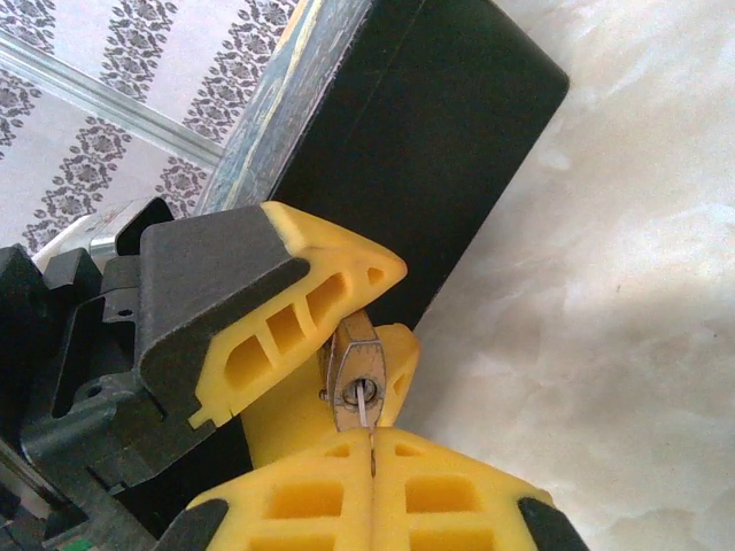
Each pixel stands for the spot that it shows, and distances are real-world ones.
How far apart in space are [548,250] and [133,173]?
0.769m

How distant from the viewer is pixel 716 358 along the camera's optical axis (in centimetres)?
10.5

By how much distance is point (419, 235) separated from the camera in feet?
0.596

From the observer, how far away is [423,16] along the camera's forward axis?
140 mm

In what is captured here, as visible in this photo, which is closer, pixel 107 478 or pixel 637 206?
pixel 107 478

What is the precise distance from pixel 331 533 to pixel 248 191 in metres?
0.156

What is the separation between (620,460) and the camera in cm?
11.3

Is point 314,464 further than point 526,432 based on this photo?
No

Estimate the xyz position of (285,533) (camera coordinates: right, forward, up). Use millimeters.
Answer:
(-11, 58, -33)

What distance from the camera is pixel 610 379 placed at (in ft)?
0.403

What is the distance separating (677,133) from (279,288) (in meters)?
0.127

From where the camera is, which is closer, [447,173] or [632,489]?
[632,489]

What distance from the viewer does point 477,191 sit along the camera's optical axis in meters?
0.181

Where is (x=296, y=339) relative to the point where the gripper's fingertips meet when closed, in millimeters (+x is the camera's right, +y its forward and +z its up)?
(-17, 8, 22)

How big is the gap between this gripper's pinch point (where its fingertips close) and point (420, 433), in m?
0.087

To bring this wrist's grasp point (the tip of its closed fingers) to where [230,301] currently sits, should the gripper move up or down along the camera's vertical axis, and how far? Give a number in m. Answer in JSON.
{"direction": "up", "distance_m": 0.031}

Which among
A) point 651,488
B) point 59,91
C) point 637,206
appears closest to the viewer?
point 651,488

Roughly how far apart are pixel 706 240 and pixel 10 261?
6.39 inches

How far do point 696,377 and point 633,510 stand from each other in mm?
35

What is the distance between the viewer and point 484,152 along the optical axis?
173 mm

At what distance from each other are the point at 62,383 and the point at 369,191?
0.367 feet

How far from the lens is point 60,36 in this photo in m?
0.641

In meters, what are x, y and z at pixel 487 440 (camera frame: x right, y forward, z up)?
(0.040, 0.149, -0.053)

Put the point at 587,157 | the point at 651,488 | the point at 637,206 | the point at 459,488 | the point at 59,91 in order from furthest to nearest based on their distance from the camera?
the point at 59,91 → the point at 587,157 → the point at 637,206 → the point at 651,488 → the point at 459,488

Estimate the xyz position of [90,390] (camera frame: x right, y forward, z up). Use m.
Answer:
(-0.050, 0.081, -0.020)

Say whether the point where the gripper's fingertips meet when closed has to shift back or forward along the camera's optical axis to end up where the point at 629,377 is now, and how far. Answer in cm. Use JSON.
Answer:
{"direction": "forward", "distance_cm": 2.6}

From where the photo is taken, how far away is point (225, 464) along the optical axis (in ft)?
0.369
